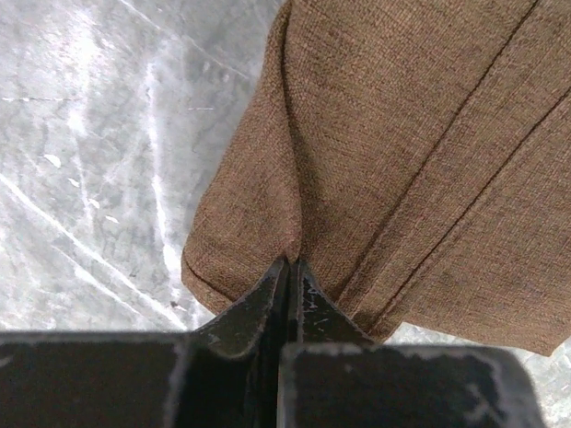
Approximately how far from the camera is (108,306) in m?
0.19

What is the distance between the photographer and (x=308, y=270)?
0.13m

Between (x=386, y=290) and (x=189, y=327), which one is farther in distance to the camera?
(x=189, y=327)

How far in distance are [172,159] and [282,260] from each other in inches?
2.19

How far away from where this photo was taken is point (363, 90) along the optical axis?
124mm

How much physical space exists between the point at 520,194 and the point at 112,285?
17.4cm

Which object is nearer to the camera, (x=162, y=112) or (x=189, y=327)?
(x=162, y=112)

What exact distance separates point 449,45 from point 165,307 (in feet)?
0.52

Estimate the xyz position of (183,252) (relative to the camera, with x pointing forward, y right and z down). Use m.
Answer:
(0.164, -0.041, 0.016)

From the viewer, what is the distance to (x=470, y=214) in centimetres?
14.2

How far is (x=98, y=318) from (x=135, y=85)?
0.392ft

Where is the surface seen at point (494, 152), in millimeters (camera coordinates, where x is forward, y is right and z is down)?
(132, 72, -21)

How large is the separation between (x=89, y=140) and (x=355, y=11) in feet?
0.33

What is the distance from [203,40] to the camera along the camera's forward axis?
0.415 ft

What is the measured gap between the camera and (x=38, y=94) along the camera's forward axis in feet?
0.46

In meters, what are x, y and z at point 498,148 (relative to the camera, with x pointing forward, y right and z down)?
(0.131, 0.073, -0.022)

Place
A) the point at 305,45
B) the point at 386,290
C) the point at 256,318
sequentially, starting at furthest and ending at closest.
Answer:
the point at 386,290 → the point at 305,45 → the point at 256,318

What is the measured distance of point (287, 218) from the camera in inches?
5.61

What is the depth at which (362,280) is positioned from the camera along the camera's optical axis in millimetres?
159

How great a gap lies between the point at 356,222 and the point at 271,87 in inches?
2.30

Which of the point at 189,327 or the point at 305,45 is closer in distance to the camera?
the point at 305,45

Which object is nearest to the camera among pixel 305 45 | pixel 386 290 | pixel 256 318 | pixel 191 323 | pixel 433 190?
pixel 256 318

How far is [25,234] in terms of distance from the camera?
17.1cm
